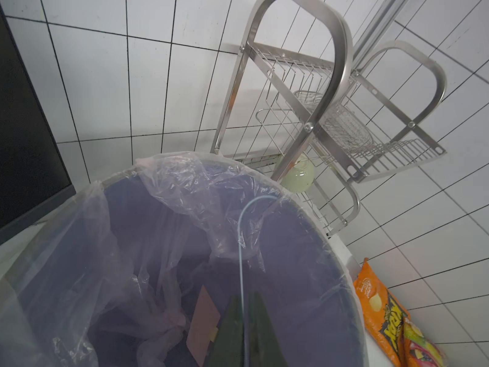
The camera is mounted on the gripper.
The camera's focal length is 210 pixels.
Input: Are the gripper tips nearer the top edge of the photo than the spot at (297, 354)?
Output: Yes.
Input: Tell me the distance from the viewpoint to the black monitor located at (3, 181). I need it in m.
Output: Around 0.171 metres.
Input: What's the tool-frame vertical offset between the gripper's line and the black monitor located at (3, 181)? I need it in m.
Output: Roughly 0.012 metres up.
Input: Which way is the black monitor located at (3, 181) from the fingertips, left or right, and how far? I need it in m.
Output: 0.193 metres to the left, more or less.
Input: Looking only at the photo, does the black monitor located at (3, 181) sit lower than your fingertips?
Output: No.
